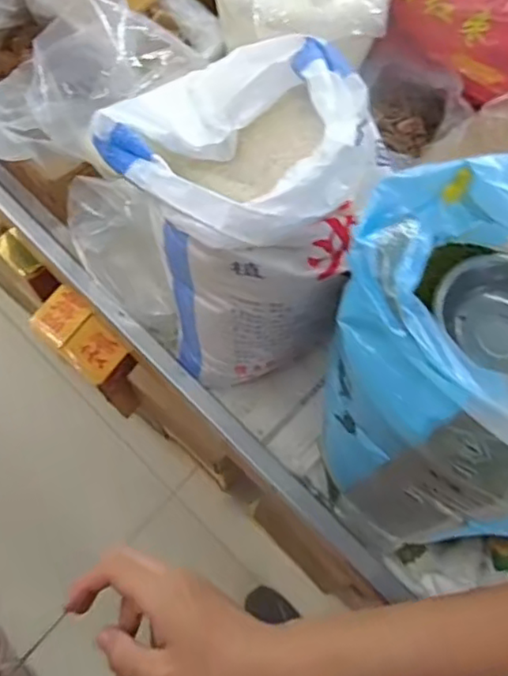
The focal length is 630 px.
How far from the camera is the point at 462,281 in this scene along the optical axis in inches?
28.43

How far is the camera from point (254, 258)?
0.678 m

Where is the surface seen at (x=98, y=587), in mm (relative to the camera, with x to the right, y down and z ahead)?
(-115, 176, 518)

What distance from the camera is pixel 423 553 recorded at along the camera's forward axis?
91.9cm

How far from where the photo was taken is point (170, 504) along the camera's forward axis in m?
1.661

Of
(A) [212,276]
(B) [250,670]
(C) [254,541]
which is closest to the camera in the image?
(B) [250,670]

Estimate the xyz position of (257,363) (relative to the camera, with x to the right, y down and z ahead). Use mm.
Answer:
(5, 25, 861)

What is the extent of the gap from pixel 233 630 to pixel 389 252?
0.294 metres

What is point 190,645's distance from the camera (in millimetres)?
496

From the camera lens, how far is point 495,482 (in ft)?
2.066

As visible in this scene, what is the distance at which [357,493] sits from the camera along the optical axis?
2.819 feet

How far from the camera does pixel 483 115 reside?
2.918 ft

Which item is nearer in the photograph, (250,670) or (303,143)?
(250,670)

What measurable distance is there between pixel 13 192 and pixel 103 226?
0.243 m

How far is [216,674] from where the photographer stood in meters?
0.491

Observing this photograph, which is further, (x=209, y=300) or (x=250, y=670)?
(x=209, y=300)

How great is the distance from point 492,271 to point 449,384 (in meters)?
0.278

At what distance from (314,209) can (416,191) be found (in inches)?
4.34

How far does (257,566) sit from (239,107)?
118.1cm

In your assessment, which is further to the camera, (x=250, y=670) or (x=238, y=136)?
(x=238, y=136)

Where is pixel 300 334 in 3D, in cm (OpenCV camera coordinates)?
(5.9, -1.1, 81.8)

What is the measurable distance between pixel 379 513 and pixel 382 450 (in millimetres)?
165

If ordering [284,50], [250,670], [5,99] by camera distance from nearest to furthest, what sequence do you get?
[250,670]
[284,50]
[5,99]
